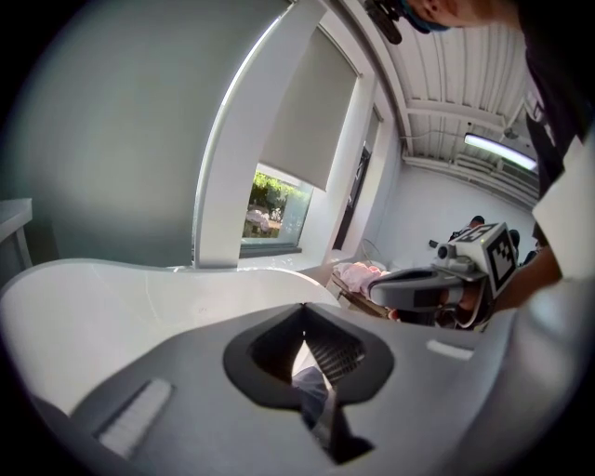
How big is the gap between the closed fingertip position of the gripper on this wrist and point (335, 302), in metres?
0.641

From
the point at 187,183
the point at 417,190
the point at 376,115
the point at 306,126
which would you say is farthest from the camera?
the point at 417,190

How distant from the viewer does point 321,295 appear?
0.741 m

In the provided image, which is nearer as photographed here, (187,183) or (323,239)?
(187,183)

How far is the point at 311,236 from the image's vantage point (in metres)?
1.358

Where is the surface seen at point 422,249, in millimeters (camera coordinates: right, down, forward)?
(2436, 252, 2262)

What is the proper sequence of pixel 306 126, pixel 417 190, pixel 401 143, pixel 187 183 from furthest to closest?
pixel 417 190 → pixel 401 143 → pixel 306 126 → pixel 187 183

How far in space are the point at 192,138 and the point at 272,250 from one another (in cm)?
96.2

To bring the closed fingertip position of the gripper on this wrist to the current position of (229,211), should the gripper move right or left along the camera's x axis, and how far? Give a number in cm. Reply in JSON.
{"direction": "left", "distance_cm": 32.5}

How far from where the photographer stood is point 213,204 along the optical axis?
52.0 cm

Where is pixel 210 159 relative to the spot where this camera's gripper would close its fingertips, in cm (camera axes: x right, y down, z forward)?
(-37.0, -36.8, 35.6)

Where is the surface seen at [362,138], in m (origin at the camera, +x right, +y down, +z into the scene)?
(0.545, -0.867, 1.027)

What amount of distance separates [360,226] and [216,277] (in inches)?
70.13

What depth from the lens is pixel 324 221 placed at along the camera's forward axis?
1.260 metres

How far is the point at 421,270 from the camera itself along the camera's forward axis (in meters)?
0.151

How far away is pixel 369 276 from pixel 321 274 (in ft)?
2.043

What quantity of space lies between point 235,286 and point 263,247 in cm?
54.8

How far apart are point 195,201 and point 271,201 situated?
61.9cm

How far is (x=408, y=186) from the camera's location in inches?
95.00

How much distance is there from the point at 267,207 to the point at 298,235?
49.3cm

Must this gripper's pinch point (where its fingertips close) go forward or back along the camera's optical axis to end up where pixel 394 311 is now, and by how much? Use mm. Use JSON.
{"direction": "forward", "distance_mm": 40}

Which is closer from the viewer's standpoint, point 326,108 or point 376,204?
point 326,108

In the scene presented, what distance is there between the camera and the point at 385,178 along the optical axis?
178.7 centimetres

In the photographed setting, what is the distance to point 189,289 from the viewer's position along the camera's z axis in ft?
1.620

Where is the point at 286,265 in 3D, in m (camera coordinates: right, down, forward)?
(-0.108, 0.228, 1.101)

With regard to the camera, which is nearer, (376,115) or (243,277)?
(243,277)

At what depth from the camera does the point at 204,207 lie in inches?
19.67
